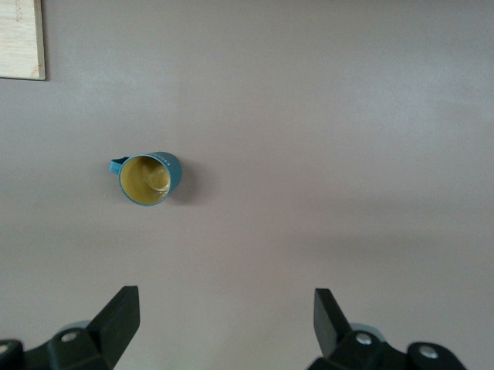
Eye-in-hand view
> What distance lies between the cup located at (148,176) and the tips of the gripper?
17.1 inches.
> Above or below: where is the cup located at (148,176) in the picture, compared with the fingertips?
Above.
